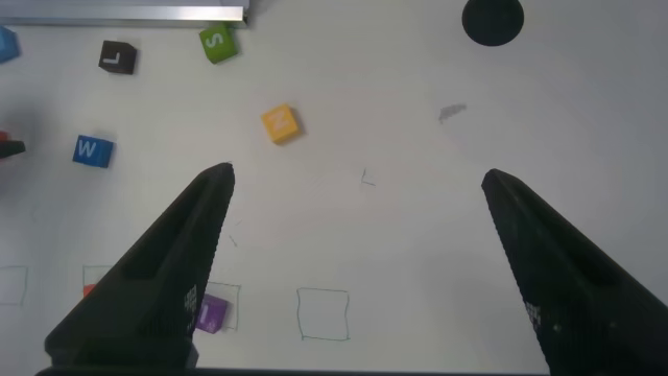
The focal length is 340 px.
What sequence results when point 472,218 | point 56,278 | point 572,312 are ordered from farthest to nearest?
point 56,278 > point 472,218 > point 572,312

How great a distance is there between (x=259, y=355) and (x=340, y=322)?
0.087 meters

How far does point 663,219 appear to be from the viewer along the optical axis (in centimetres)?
30.5

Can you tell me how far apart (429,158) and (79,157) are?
14.12 inches

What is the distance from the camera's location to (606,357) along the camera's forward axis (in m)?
0.065

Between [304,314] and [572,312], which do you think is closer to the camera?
[572,312]

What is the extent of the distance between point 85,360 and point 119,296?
1.4cm

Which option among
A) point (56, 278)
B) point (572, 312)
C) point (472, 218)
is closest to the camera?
point (572, 312)

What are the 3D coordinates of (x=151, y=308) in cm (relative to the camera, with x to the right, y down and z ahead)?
(-3.8, 2.5, 7.2)

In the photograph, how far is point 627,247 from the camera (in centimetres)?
30.6

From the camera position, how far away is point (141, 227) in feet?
1.160

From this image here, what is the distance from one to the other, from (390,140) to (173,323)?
284 mm

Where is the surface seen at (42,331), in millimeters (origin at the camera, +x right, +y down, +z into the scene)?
(-306, 147, 354)

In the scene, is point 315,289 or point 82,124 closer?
point 315,289

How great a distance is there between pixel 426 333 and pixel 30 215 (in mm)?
435

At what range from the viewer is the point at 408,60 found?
340 mm

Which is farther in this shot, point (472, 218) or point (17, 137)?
point (17, 137)

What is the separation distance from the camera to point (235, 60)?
1.173 feet

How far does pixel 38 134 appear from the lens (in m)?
0.375

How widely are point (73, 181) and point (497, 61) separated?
18.14 inches

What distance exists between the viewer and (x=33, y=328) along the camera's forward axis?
1.167ft

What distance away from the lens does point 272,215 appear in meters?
0.341

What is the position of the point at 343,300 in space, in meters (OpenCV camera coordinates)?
(0.012, 0.104, 0.327)
